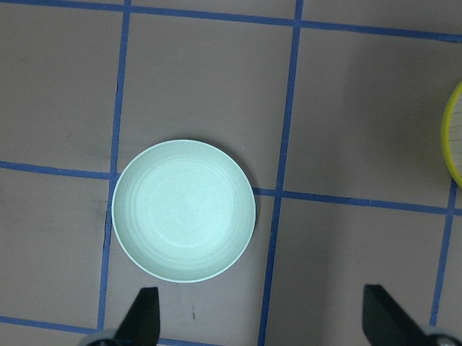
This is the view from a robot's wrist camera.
How far does the hand need to go straight ahead to be even with the pale green plate at x=183, y=201?
A. 17.0 cm
B. 32.6 cm
=> B. 32.6 cm
What left-right shift would put the TCP in line with the pale green plate at x=183, y=201?
A. right by 8.4 cm
B. left by 8.4 cm
=> B. left by 8.4 cm
